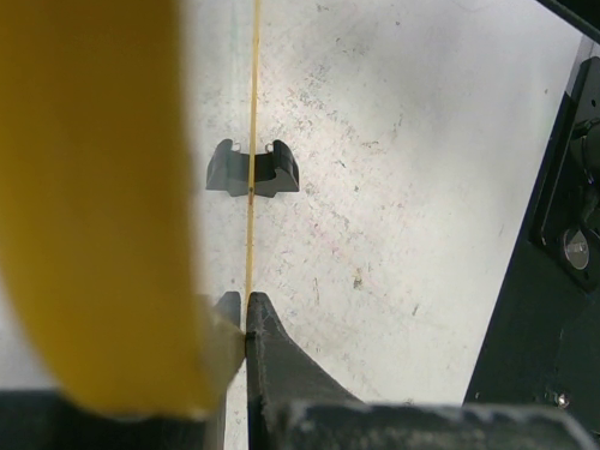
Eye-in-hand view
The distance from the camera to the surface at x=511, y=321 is 33.6 centimetres.
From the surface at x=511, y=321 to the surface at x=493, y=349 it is 2.6 centimetres.
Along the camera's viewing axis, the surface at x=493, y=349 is 32.1 centimetres out.
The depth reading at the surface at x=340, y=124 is 28.6 centimetres.
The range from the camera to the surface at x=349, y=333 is 26.2 centimetres.
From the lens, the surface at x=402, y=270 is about 29.1 centimetres away.
